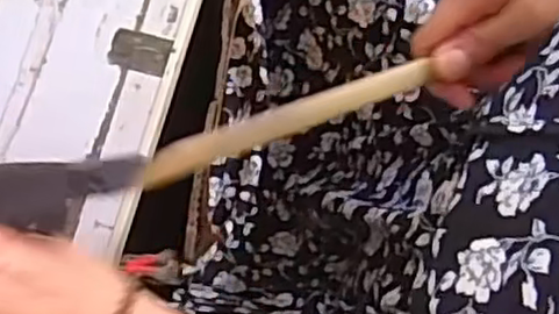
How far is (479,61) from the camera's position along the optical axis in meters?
0.429

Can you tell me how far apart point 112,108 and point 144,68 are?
2.8 centimetres

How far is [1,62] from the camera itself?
426 millimetres

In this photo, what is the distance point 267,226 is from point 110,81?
1.114 feet

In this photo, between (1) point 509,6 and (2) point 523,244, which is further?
(1) point 509,6

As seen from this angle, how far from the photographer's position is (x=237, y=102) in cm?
69.3

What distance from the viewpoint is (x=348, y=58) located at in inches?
28.03

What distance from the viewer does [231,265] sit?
2.319ft

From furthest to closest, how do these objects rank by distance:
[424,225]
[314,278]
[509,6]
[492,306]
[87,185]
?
[314,278], [424,225], [509,6], [87,185], [492,306]

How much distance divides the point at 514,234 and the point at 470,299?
0.101ft

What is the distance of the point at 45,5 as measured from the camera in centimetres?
43.5

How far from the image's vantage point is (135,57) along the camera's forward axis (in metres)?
0.430

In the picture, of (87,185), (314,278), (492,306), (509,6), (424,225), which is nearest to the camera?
(492,306)

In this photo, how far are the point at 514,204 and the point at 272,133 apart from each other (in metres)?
0.124

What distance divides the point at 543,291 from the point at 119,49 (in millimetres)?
258

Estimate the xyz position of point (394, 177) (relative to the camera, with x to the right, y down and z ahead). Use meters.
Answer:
(0.085, 0.015, 0.579)

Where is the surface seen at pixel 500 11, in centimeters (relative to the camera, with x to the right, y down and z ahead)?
(11.8, -7.8, 41.6)

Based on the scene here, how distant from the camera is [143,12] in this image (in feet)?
1.431

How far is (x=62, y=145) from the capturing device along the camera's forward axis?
41.9 cm

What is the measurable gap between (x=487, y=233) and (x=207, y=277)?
1.288ft

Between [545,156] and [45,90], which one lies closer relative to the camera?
[545,156]

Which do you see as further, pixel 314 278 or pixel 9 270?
pixel 314 278

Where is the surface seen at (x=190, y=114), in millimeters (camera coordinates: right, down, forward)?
(-61, -29, 537)
